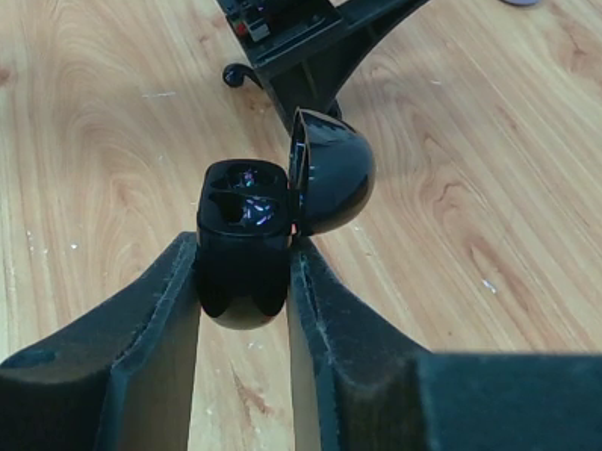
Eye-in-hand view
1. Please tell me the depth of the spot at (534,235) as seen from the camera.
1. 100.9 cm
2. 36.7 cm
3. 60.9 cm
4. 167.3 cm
2.
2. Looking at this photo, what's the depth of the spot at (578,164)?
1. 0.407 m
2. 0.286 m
1.
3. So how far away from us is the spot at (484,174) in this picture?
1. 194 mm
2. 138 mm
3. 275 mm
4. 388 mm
4.
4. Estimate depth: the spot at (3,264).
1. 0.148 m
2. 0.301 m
2.
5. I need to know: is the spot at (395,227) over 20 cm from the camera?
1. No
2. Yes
2.
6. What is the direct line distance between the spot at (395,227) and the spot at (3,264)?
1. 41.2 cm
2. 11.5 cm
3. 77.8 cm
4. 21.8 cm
4.
